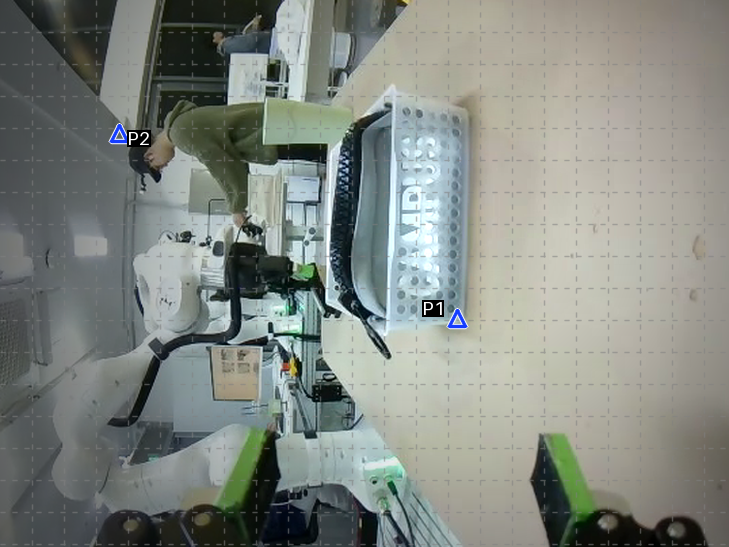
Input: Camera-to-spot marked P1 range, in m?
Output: 0.43
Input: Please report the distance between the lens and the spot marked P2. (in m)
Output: 4.24
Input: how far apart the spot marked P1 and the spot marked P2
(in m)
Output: 4.75
